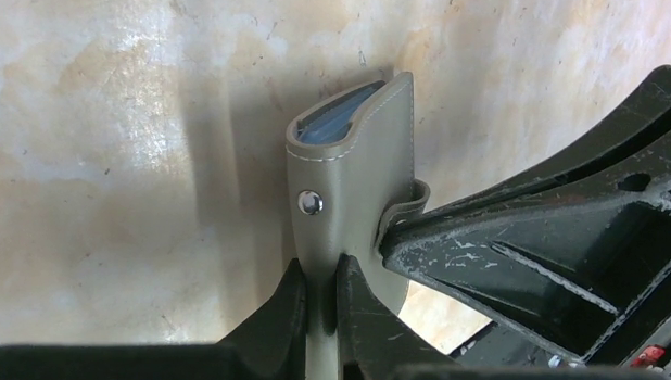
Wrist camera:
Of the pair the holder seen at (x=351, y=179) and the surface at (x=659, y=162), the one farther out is the surface at (x=659, y=162).
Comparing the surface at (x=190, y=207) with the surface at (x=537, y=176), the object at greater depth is the surface at (x=537, y=176).
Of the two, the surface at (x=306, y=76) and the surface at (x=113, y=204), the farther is the surface at (x=306, y=76).
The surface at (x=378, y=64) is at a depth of 171 millimetres.
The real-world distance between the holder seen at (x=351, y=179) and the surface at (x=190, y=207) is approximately 48 millimetres.
